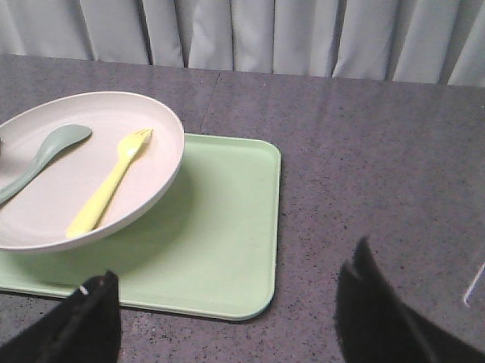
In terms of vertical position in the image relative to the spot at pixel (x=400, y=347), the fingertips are further up.
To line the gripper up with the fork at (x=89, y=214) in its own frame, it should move 5.1 in left and 3.8 in down.
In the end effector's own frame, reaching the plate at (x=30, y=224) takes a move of 7.4 in left, 4.1 in down and 10.7 in forward.
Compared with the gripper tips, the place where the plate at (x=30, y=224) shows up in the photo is higher.
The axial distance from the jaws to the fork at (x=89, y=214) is 10.9 in.
